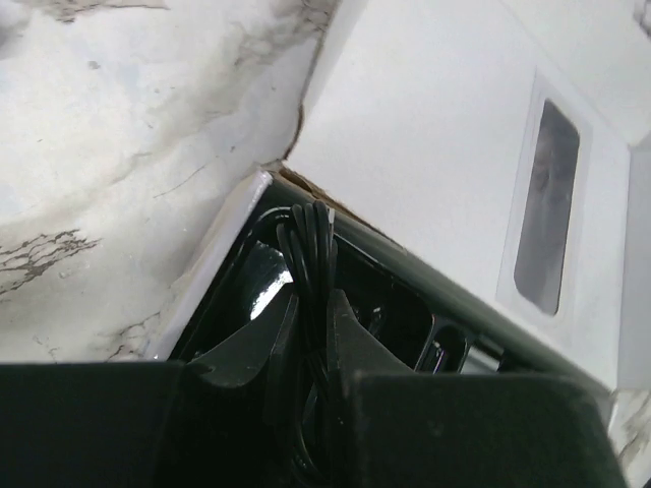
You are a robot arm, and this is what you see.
<question>How far back from the lens is point (383,288) in cm?</question>
<answer>19.8 cm from the camera.</answer>
<question>How far into the scene is point (65,285), counting from the camera in cm?</question>
<answer>17.7 cm, roughly.</answer>
<question>So how far away from us is point (60,28) in this picture in cm?</question>
<answer>17.7 cm from the camera.</answer>
<question>Need depth of point (452,58) from the camera. (Unit: cm)</question>
<answer>It's 22.6 cm away.</answer>
